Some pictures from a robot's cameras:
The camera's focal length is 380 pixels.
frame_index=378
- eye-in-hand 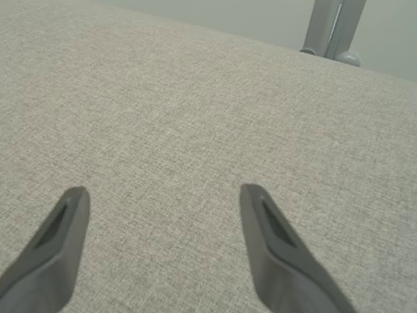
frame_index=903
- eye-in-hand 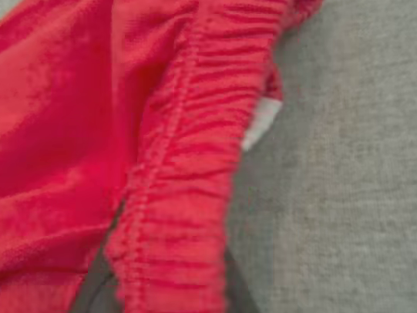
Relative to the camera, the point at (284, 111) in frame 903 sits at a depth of 105mm.
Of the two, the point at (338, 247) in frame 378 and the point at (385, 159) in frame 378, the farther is the point at (385, 159) in frame 378.
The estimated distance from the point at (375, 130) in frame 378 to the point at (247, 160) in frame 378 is 89mm.
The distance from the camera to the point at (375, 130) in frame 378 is 248mm.
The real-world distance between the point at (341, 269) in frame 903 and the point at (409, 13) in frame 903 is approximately 75mm.
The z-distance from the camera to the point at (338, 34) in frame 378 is 641mm.
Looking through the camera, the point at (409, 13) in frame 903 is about 113mm away.
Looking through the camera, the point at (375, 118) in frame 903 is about 98mm away.
